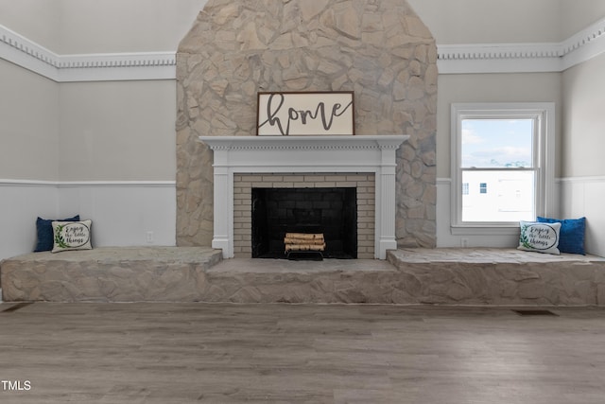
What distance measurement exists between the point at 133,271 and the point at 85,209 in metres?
1.43

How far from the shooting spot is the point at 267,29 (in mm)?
4215

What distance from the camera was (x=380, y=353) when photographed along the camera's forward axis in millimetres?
2375

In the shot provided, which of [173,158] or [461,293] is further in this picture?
[173,158]

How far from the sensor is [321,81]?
4.18m

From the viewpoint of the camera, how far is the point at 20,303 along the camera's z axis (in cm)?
350

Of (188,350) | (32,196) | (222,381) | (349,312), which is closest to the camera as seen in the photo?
(222,381)

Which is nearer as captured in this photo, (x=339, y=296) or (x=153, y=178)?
(x=339, y=296)

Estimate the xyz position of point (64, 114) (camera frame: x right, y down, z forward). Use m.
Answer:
(-2.95, -1.08, 4.34)

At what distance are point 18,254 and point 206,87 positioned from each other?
276 centimetres

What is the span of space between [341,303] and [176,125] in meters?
2.86

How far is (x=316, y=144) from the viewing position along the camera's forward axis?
398 cm

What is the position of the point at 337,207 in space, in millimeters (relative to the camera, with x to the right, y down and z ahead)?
(434, 71, 4398)

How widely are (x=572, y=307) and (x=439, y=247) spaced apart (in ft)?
4.45

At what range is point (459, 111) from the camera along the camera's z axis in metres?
4.16

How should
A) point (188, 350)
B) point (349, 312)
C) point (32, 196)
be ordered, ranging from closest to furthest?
point (188, 350) < point (349, 312) < point (32, 196)

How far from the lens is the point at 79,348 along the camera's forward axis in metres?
2.45

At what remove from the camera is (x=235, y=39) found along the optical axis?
4.23m

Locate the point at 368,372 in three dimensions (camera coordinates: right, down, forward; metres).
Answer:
(0.40, 1.03, 2.13)

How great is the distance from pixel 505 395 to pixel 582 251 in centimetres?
264

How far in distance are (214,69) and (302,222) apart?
2155 millimetres

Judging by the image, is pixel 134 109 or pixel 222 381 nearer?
pixel 222 381

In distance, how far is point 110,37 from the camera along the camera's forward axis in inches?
170
